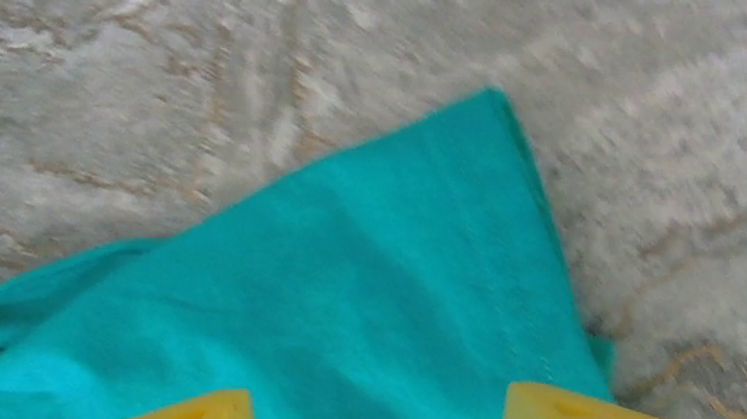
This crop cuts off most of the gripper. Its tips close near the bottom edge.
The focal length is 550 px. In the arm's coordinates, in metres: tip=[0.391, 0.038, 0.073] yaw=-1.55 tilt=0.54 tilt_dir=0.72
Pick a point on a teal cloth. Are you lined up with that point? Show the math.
Teal cloth: at (376, 294)
Going straight down, the gripper lands at: (450, 334)
Offset right in the image ≈ -0.020 m
Offset up in the image ≈ 0.009 m
Image right, in the arm's axes = (cos(yaw), sin(yaw)) = (cos(-1.55), sin(-1.55)) = (0.021, -1.000)
Image up, in the arm's axes = (-sin(yaw), cos(yaw)) = (1.000, 0.021)
Move = offset right * image right + offset up * image up = -0.020 * (0.021, -1.000) + 0.009 * (1.000, 0.021) = (0.009, 0.020) m
Goal = tip + move = (0.391, 0.038) + (0.009, 0.020) = (0.400, 0.058) m
Distance to move = sqrt(0.009^2 + 0.020^2) = 0.022 m
Lined up (within 0.02 m)? 0.022 >= 0.02, so no
